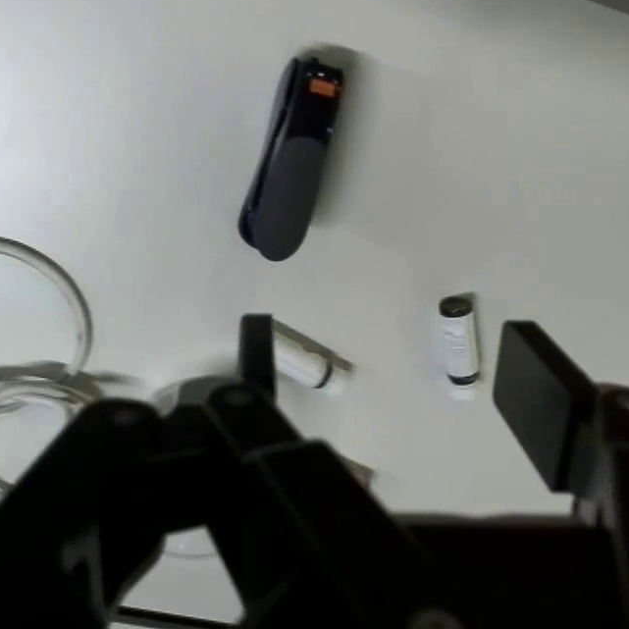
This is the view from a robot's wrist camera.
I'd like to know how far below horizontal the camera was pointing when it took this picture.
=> 64°
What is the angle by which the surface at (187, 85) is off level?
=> 0°
